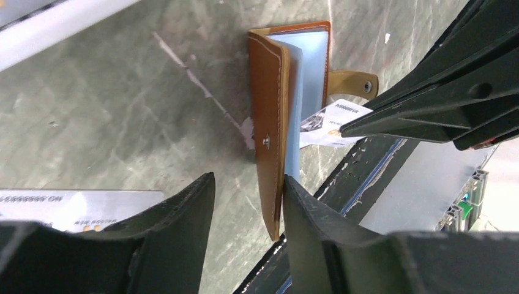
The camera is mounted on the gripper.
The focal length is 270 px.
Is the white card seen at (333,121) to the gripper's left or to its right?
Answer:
Right
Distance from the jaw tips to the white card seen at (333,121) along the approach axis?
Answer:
1.8 in
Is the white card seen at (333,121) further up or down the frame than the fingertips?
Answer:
Up
